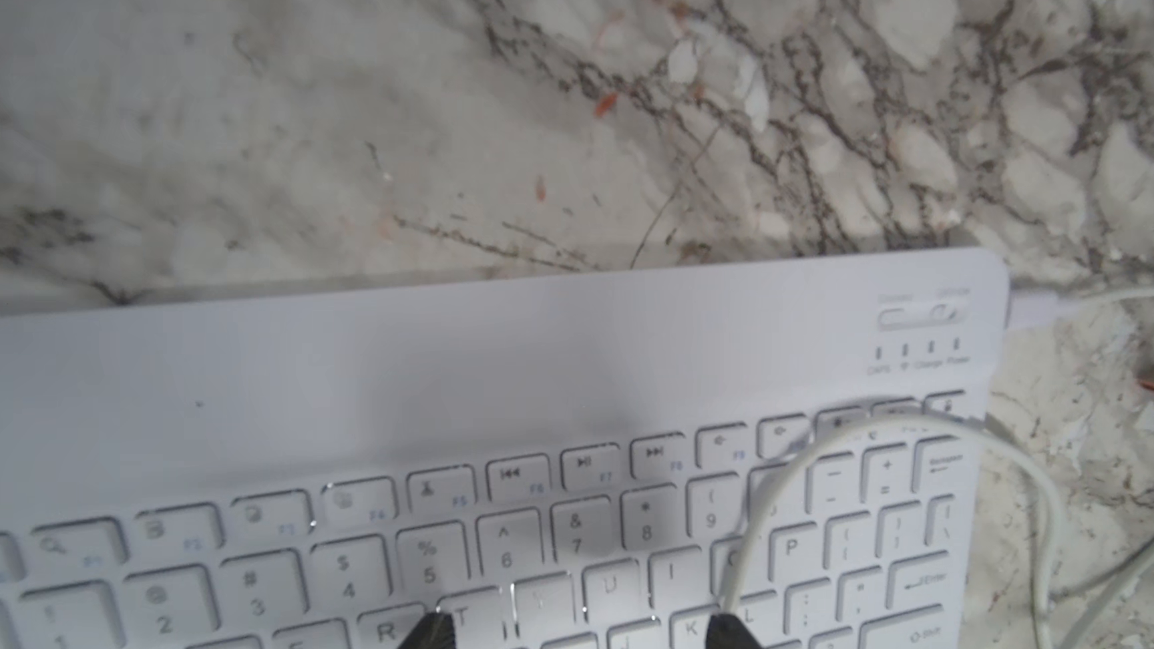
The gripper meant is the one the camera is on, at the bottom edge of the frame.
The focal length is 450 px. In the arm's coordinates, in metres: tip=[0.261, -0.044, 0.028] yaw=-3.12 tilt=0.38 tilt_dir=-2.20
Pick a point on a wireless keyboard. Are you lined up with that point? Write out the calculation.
Wireless keyboard: pixel (553, 371)
Where the gripper would land: (559, 584)
Error right in the picture ≈ -0.001 m
Error up in the picture ≈ 0.049 m
Picture right, in the arm's axes = (cos(yaw), sin(yaw)) = (cos(-3.12), sin(-3.12)) = (-1.000, -0.022)
Picture up, in the arm's axes = (-sin(yaw), cos(yaw)) = (0.022, -1.000)
Move = error right × picture right + error up × picture up = -0.001 × (-1.000, -0.022) + 0.049 × (0.022, -1.000) = (0.002, -0.049) m
Target = tip + move = (0.261, -0.044) + (0.002, -0.049) = (0.263, -0.093) m
Length of the move = √(0.002² + (-0.049)²) = 0.049 m
Lined up (within 0.02 m)? 0.049 ≥ 0.02, so no
